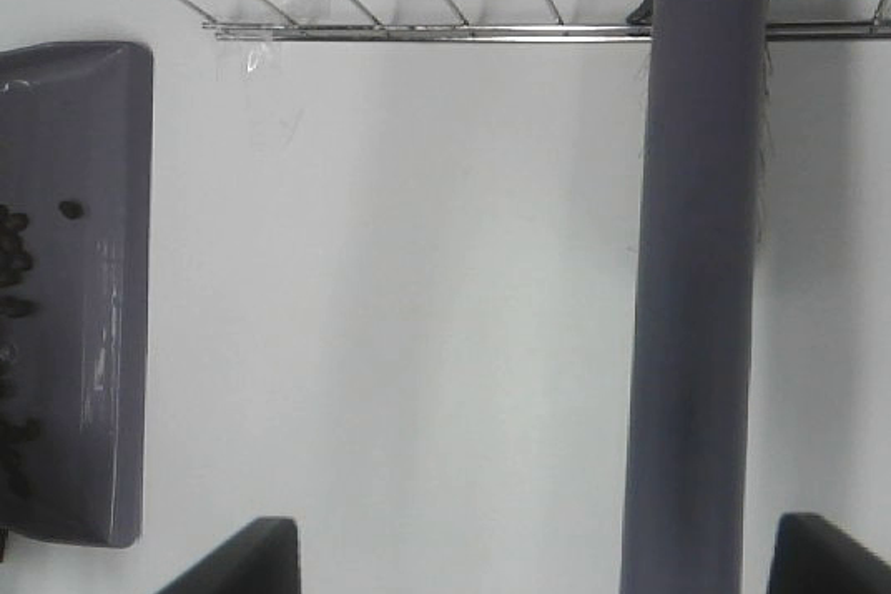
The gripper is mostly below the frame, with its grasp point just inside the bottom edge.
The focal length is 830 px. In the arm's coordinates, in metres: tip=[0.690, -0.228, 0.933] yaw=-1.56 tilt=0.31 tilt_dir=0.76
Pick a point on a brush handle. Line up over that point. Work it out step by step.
Brush handle: at (692, 405)
Where the gripper would land: (632, 370)
Offset right in the image ≈ 0.022 m
Offset up in the image ≈ 0.012 m (measured in the arm's xy plane; from this camera angle, the point appears below the landing spot)
Image right, in the arm's axes = (cos(yaw), sin(yaw)) = (cos(-1.56), sin(-1.56)) = (0.011, -1.000)
Image up, in the arm's axes = (-sin(yaw), cos(yaw)) = (1.000, 0.011)
Move = offset right × image right + offset up × image up = 0.022 × (0.011, -1.000) + 0.012 × (1.000, 0.011) = (0.012, -0.022) m
Target = tip + move = (0.690, -0.228) + (0.012, -0.022) = (0.702, -0.250) m
Distance to move = √(0.012² + (-0.022)²) = 0.025 m
Lined up already (within 0.02 m)? 0.025 ≥ 0.02, so no
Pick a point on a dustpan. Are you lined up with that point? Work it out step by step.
Dustpan: at (85, 237)
Where the gripper would land: (632, 370)
Offset right in the image ≈ -0.248 m
Offset up in the image ≈ 0.047 m
Image right, in the arm's axes = (cos(yaw), sin(yaw)) = (cos(-1.56), sin(-1.56)) = (0.011, -1.000)
Image up, in the arm's axes = (-sin(yaw), cos(yaw)) = (1.000, 0.011)
Move = offset right × image right + offset up × image up = -0.248 × (0.011, -1.000) + 0.047 × (1.000, 0.011) = (0.044, 0.249) m
Target = tip + move = (0.690, -0.228) + (0.044, 0.249) = (0.734, 0.021) m
Distance to move = √(0.044² + 0.249²) = 0.253 m
Lined up (within 0.02 m)? 0.253 ≥ 0.02, so no
